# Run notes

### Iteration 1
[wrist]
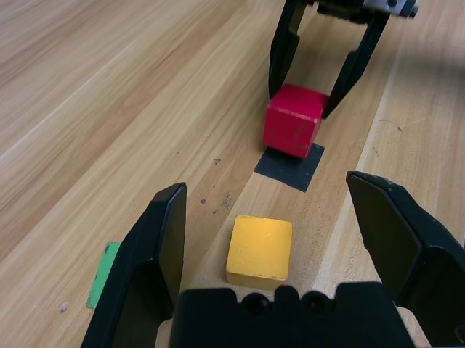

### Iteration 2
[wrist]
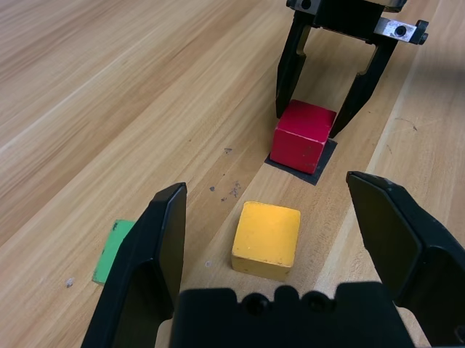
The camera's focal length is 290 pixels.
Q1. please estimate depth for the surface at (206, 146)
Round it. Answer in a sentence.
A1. That's 27 centimetres.

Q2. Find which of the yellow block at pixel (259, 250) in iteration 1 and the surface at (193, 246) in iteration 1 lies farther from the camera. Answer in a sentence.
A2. The surface at (193, 246) in iteration 1 is the more distant one.

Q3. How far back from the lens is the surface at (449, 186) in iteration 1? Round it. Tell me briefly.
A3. Around 24 centimetres.

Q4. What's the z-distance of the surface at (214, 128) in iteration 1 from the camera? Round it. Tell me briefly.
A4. Somewhere near 29 centimetres.

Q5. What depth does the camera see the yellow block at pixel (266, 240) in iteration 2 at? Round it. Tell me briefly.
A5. Looks like 18 centimetres.

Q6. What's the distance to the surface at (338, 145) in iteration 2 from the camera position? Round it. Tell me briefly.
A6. Estimated at 26 centimetres.

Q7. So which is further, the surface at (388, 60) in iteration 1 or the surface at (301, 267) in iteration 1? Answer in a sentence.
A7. My answer is the surface at (388, 60) in iteration 1.

